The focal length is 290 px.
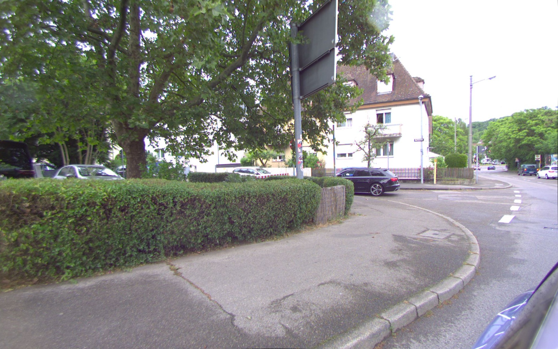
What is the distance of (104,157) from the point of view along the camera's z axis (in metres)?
21.5

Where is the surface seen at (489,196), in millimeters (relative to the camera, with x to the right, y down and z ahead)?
(10682, 1191, 14359)

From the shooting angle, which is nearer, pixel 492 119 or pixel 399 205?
pixel 399 205

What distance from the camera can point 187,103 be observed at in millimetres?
8785

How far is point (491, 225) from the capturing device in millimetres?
7688

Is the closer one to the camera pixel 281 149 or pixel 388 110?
pixel 281 149

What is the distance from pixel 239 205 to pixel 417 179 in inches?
789

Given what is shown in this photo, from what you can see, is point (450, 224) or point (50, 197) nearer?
point (50, 197)

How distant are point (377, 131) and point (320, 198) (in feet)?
60.0

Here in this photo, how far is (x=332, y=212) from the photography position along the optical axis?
725cm

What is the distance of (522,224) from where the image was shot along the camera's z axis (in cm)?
764

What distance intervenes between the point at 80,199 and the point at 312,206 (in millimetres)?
4187

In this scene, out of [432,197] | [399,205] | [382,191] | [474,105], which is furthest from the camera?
[474,105]

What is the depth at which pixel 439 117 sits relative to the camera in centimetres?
7156

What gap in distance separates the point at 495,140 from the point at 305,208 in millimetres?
84412

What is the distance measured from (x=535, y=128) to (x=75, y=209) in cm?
7596

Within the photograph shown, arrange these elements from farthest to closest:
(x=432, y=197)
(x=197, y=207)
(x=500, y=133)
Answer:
(x=500, y=133) > (x=432, y=197) > (x=197, y=207)

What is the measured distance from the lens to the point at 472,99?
1112 inches

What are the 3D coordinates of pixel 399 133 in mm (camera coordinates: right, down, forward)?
(10531, -3103, 24518)

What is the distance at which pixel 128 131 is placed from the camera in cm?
898

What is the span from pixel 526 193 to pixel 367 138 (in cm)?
1067

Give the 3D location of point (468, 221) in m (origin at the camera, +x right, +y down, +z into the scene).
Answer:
(5.58, 1.38, 8.32)

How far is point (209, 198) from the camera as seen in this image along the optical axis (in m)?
4.28
